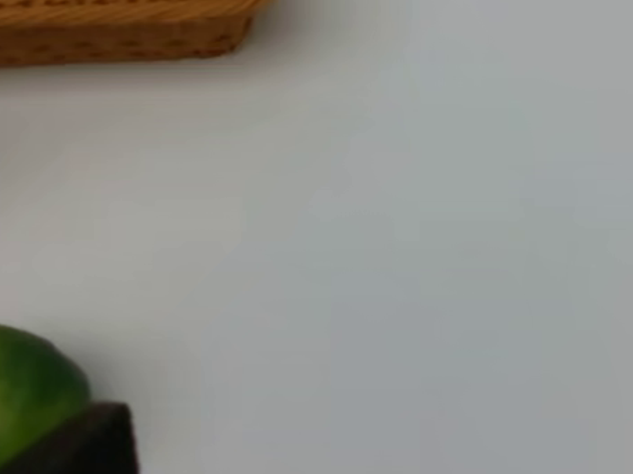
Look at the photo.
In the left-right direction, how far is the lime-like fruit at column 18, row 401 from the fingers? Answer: left 15.3 centimeters
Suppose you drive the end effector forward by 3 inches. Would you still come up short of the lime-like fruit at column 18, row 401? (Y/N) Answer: Y
